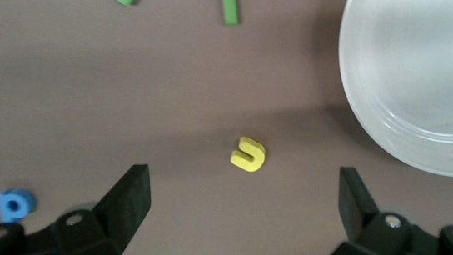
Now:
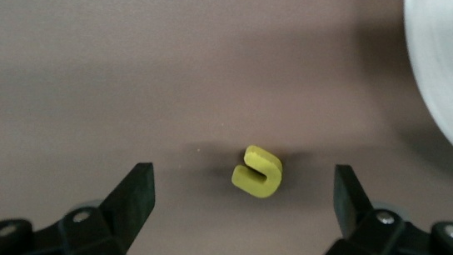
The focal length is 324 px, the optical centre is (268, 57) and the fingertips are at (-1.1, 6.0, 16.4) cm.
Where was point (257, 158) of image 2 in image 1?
[248, 145]
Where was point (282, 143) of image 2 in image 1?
[262, 127]
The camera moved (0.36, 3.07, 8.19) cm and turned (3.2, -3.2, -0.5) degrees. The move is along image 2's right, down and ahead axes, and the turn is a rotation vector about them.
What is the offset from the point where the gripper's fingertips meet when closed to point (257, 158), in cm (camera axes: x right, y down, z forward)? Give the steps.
Same point in image 1: (248, 145)
Lens distortion: small
With the camera's turn undone = (248, 145) rotated by (-3.2, 3.2, 0.5) degrees = (265, 164)
Disparity in x = 265 − 257 = 8 px, too small to triangulate
Estimated depth ≈ 17.1 cm
Right of the camera = (x − centre x) × depth / focal length = (257 − 268) × 17.1 / 324 = -0.6 cm
Down from the camera = (y − centre y) × depth / focal length = (158 − 57) × 17.1 / 324 = 5.3 cm
From the fingertips = (right, down, depth) − fingertips = (-0.6, 5.3, 17.1) − (-1.1, 6.0, 16.4) = (0.5, -0.7, 0.7) cm
Is that point where the fingertips would close? maybe
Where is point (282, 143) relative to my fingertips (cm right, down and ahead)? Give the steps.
Same point in image 1: (262, 127)
Lens distortion: small, but the parallax is too slight for a reliable depth
Estimated depth ≈ 17.4 cm
Right of the camera = (x − centre x) × depth / focal length = (282 − 268) × 17.4 / 324 = 0.8 cm
Down from the camera = (y − centre y) × depth / focal length = (143 − 57) × 17.4 / 324 = 4.6 cm
From the fingertips = (right, down, depth) − fingertips = (0.8, 4.6, 17.4) − (-1.1, 6.0, 16.4) = (1.9, -1.4, 1.0) cm
Is that point where the fingertips would close? maybe
